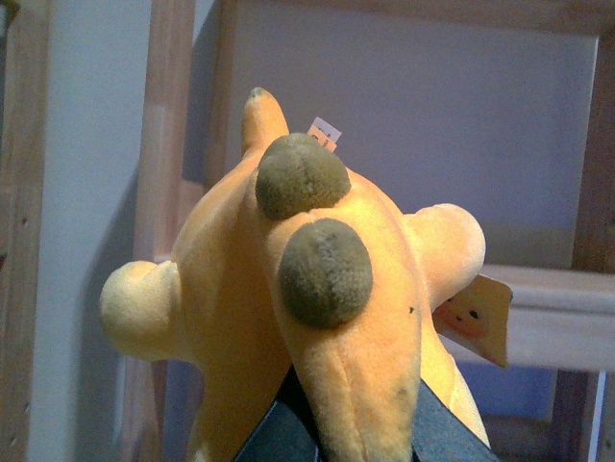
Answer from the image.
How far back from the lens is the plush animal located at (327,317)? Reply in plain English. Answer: Its depth is about 6.6 centimeters.
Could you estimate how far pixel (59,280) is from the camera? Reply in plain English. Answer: Approximately 61.2 centimeters.
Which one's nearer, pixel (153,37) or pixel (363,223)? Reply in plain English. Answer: Pixel (363,223) is closer to the camera.
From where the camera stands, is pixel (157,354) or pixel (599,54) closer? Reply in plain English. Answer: Pixel (157,354) is closer to the camera.
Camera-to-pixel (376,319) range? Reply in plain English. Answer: 6.9 centimeters or so.
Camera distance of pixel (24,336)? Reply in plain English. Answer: Pixel (24,336) sits about 56.1 centimeters away.
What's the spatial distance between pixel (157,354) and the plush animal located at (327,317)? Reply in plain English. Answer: 10.8 centimeters or so.
